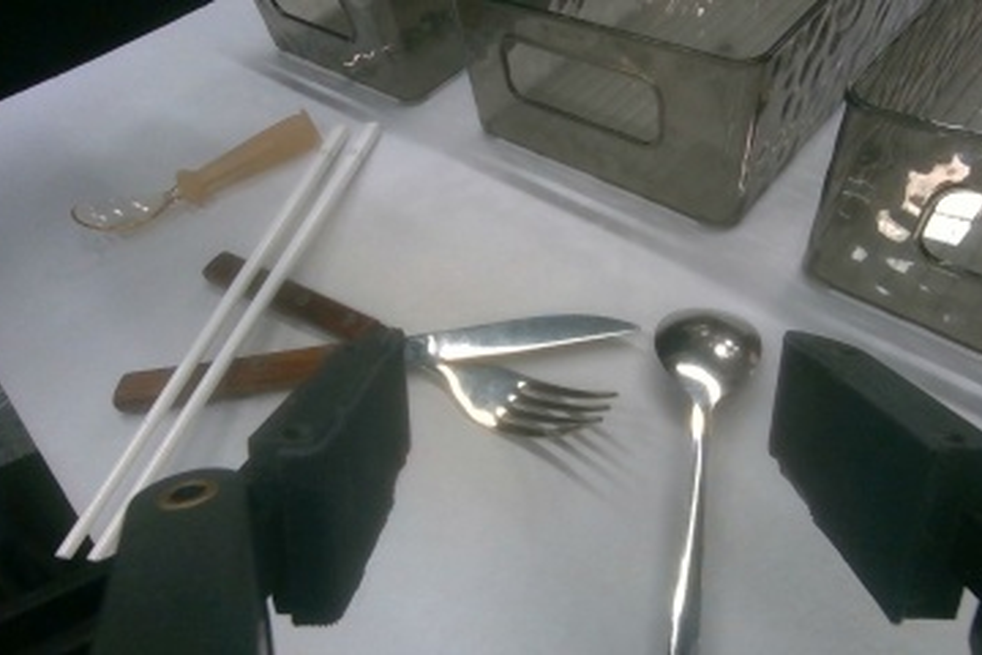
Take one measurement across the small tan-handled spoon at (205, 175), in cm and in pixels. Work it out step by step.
Actual size ≈ 12.3 cm
Endpoints: (88, 225), (315, 130)
Size in the image = √((315 - 88)² + (225 - 130)²) = 246 px
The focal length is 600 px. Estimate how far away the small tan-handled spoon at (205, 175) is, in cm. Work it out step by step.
Distance = focal length × actual size / size in the image = 600 × 12.3 / 246 = 30.0 cm
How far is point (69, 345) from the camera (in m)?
0.263
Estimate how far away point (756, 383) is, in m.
0.207
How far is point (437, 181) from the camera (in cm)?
30.0
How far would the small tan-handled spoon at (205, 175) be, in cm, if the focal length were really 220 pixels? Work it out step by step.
Distance = focal length × actual size / size in the image = 220 × 12.3 / 246 = 11.0 cm
